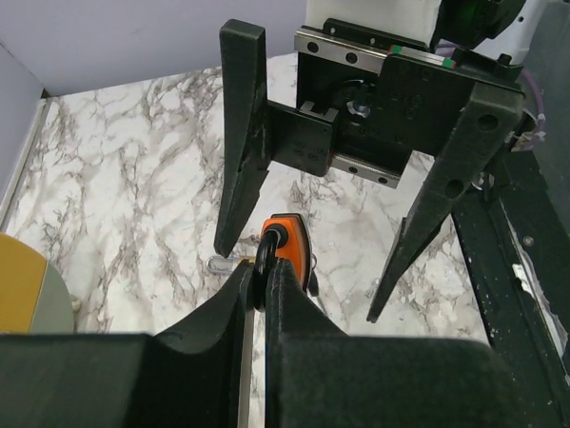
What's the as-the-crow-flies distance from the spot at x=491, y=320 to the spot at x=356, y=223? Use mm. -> about 199 mm
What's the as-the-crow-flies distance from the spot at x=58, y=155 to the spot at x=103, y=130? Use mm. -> about 93 mm
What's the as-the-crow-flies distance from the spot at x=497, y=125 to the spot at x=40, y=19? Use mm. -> about 822 mm
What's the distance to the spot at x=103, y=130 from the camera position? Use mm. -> about 700 mm
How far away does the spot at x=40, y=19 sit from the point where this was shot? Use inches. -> about 26.9 in
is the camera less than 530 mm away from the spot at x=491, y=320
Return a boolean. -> true
